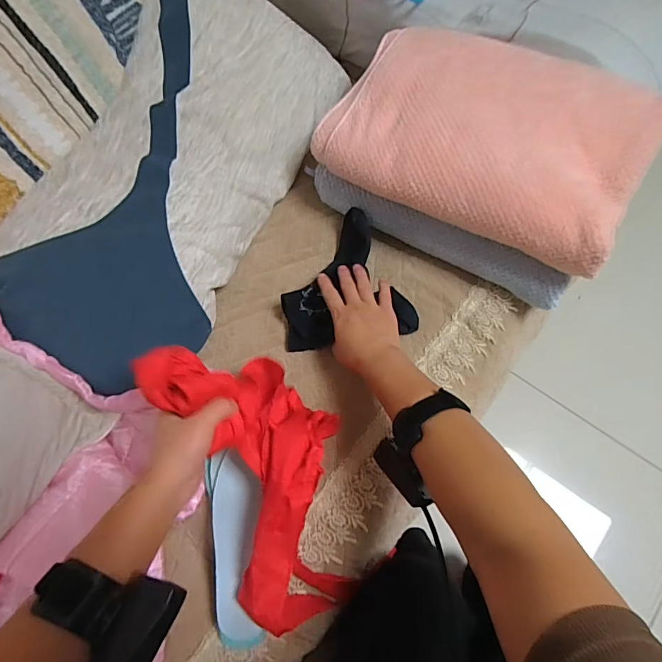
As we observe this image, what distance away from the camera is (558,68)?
477 mm

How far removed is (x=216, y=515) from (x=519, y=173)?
476 mm

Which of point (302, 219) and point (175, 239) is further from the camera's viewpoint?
point (302, 219)

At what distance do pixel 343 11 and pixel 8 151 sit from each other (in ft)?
1.62

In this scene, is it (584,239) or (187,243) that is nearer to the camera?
(584,239)

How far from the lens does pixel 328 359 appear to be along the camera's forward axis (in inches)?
20.72

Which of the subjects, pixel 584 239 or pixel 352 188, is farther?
pixel 352 188

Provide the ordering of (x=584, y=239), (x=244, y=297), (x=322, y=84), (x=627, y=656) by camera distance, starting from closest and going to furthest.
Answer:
(x=627, y=656) < (x=584, y=239) < (x=244, y=297) < (x=322, y=84)

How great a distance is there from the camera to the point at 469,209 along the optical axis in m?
0.46

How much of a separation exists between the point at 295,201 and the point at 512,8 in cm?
35.9

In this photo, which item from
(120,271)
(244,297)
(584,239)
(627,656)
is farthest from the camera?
(244,297)

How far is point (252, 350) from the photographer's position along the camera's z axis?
54.5cm

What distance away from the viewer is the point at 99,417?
0.53 meters

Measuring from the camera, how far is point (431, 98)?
489mm

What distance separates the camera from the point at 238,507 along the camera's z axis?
44.9 centimetres

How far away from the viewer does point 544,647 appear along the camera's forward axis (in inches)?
8.22

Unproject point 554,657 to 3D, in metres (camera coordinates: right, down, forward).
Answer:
(0.113, 0.165, 0.202)

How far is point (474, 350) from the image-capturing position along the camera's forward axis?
519 mm

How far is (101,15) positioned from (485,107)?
19.93 inches

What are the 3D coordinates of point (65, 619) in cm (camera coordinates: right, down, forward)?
(-17.3, 18.9, 27.5)

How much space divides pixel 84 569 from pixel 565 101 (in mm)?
615

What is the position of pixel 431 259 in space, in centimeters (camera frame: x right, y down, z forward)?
(13.5, -9.6, 56.7)

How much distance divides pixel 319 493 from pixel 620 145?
0.49 metres
